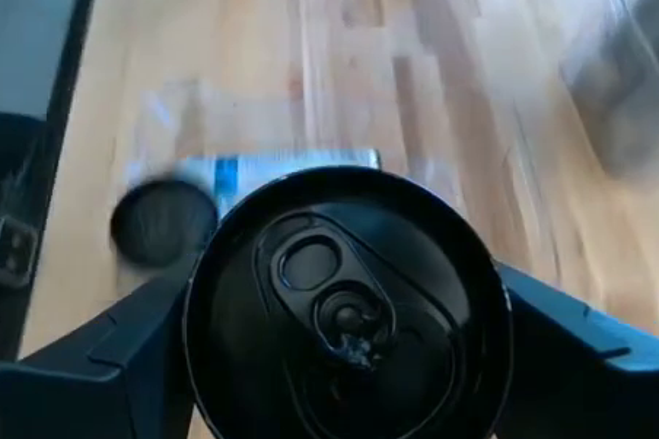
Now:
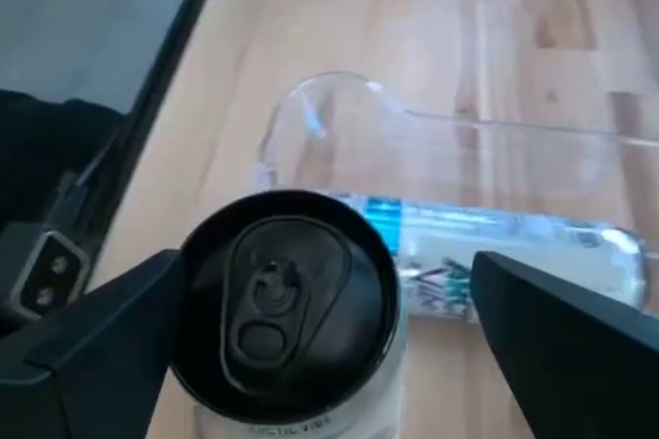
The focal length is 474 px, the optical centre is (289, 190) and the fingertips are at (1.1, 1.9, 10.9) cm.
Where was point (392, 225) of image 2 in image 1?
[232, 176]
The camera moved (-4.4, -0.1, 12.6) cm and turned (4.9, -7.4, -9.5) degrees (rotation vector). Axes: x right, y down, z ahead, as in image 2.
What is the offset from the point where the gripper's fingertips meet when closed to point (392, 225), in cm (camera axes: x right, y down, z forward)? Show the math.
In image 1: (232, 176)
Lens distortion: small
Without the rotation = (232, 176) rotated by (-4.9, 7.4, 9.5) degrees = (293, 212)
Disparity in x = 293 - 392 = -99 px
Pixels from centre = 293 - 289 = 4 px
Depth = (focal length * move right - pixels from centre * move ahead) / disparity = (474 * (-4.4) - 4 * 12.6) / (-99) = (-2085.6 - 50.4) / (-99) = -2136 / (-99) = 21.6 cm
Right of the camera = (x - centre x) * depth / focal length = (392 - 289) * 21.6 / 474 = 4.7 cm
Down from the camera = (y - centre y) * depth / focal length = (225 - 190) * 21.6 / 474 = 1.6 cm
From the fingertips = (right, down, depth) - fingertips = (4.7, 1.6, 21.6) - (1.1, 1.9, 10.9) = (3.6, -0.3, 10.7) cm
Between the fingers? no
